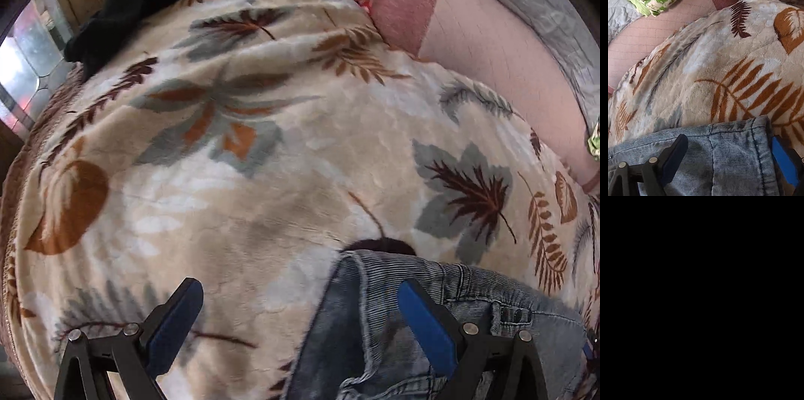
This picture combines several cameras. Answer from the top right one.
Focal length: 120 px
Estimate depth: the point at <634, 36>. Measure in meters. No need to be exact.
about 0.36 m

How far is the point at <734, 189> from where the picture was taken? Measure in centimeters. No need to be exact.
about 9 cm

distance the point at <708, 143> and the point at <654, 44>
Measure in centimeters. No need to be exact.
about 41 cm

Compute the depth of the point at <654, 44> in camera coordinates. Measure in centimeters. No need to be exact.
about 39 cm

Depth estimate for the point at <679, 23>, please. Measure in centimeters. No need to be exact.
about 35 cm

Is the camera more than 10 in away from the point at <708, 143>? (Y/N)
N

